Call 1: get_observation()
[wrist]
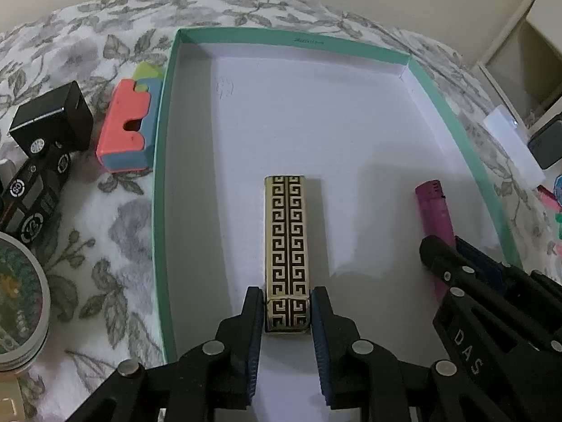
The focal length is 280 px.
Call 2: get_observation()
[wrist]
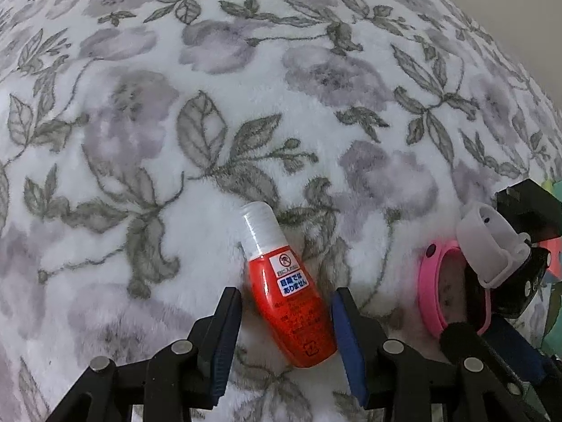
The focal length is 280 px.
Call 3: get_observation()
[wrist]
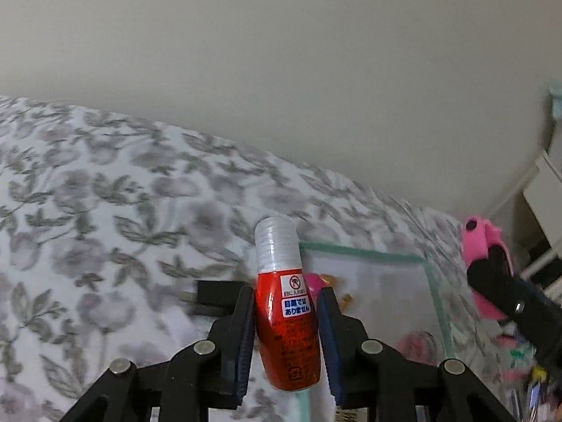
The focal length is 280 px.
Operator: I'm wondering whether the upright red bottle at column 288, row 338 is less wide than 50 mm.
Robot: Yes
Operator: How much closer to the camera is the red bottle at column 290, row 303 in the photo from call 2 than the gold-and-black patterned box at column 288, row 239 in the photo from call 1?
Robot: 22 mm
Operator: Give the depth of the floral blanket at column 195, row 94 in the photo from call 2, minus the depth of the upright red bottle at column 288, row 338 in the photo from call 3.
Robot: 39 mm
